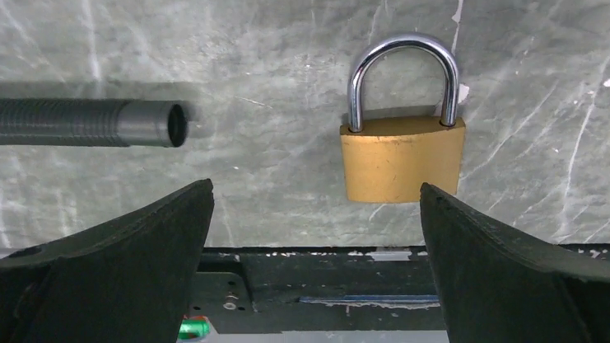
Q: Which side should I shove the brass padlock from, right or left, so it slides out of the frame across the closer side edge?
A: left
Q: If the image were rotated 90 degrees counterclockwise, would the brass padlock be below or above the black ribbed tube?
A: above
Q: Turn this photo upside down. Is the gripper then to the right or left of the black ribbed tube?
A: left
